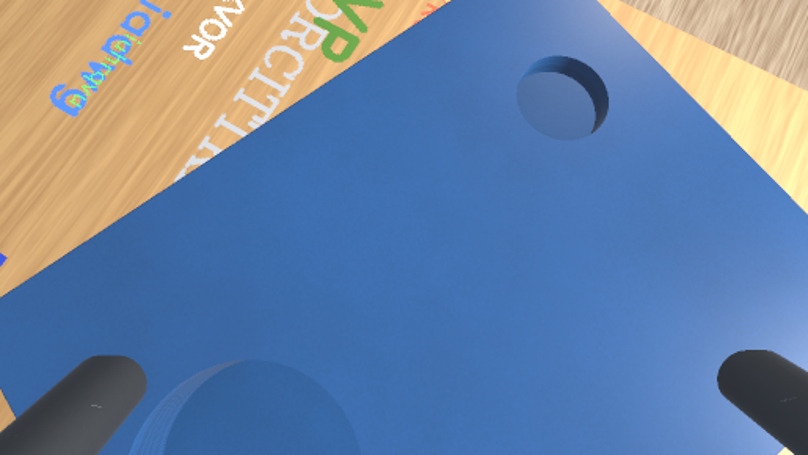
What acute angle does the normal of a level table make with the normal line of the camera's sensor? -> 12°
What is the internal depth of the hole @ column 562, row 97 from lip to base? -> 0.8 cm
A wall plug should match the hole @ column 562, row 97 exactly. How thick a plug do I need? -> 2.3 cm
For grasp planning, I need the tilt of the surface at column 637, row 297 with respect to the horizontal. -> 0°
